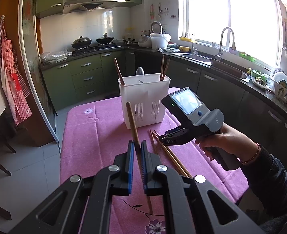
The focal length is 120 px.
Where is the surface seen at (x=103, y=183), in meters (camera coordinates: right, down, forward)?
(-0.023, 0.039, 0.062)

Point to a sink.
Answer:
(196, 57)

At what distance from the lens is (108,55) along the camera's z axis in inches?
62.77

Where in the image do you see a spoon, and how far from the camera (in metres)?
[139,71], 0.355 metres

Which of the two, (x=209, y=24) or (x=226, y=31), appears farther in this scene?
(x=209, y=24)

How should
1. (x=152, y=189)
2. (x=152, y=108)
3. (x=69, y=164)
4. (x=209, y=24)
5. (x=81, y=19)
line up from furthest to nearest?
1. (x=81, y=19)
2. (x=209, y=24)
3. (x=152, y=108)
4. (x=69, y=164)
5. (x=152, y=189)

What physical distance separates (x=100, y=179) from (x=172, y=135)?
196 mm

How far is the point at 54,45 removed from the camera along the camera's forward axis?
4.463 ft

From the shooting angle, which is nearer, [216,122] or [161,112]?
[216,122]

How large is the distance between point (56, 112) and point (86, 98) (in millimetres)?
544

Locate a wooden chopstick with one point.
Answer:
(132, 121)

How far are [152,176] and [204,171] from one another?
0.904 feet

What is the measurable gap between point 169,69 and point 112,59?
965 mm

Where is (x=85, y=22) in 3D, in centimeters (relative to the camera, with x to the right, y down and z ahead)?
(-96.0, -160.8, 146.8)

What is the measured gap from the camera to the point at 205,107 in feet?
0.80

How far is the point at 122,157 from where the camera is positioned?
9.8cm

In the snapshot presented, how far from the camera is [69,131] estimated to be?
38.3cm

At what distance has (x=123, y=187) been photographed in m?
0.07

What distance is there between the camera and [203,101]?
0.99 m

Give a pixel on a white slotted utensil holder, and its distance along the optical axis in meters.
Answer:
(144,101), 0.348 meters

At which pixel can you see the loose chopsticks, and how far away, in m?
(167, 153), 0.327 m

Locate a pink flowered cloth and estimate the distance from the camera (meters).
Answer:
[98,143], 0.351 meters

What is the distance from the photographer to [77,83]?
5.095 ft
